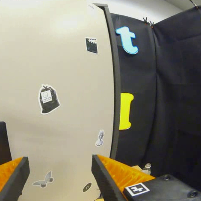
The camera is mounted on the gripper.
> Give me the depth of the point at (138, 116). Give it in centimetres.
The depth is 117.9 centimetres.
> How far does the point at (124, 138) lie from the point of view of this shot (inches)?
Around 45.5 inches.
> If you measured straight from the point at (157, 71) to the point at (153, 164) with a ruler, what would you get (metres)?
My estimate is 1.003 metres.
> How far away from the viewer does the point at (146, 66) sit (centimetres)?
It's roughly 116.8 centimetres from the lens.
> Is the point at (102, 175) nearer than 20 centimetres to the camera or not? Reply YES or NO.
YES
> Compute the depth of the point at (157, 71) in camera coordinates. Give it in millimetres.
Somewhere near 1224 millimetres.
